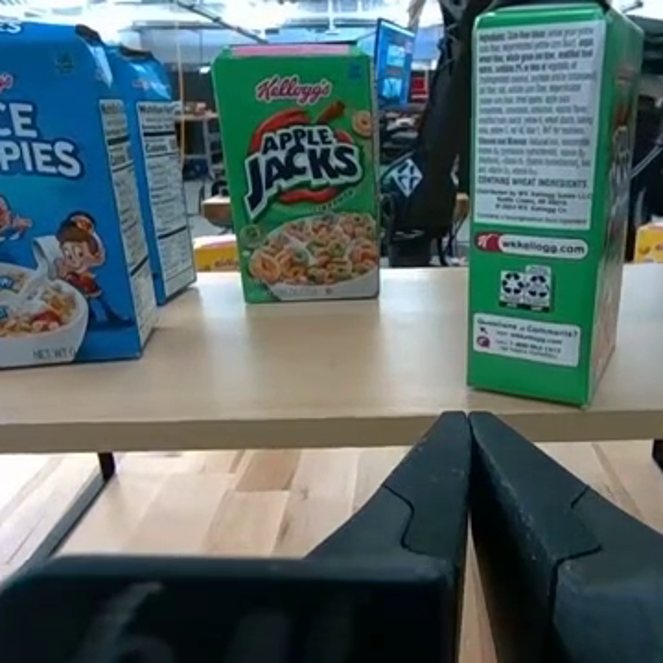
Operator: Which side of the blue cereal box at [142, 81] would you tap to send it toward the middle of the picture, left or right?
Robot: left
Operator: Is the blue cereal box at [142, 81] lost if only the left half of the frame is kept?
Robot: no
